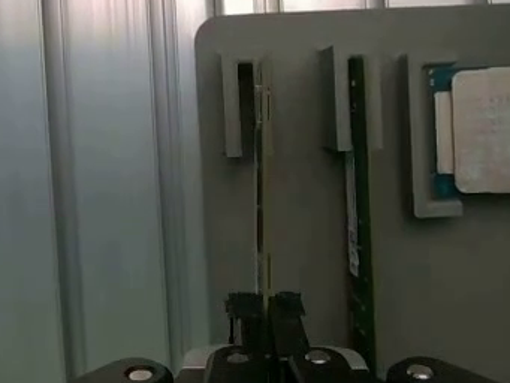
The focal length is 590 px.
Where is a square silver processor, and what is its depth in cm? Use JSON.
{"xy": [503, 120], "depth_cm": 20.2}
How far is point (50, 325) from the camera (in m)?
0.220
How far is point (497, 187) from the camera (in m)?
0.203
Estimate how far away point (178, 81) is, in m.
0.220
